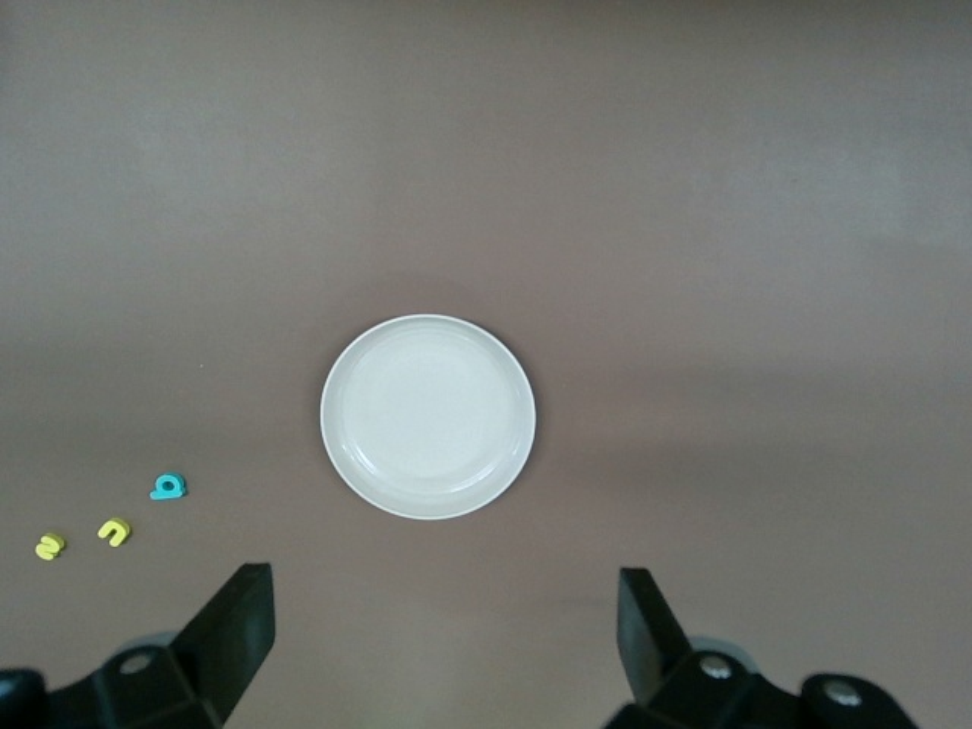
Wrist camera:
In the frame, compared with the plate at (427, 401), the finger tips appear lower.
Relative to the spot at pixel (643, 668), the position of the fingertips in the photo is higher.
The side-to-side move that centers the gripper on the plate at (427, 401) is 0.045 m left.
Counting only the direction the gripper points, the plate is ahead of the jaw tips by 0.398 m.
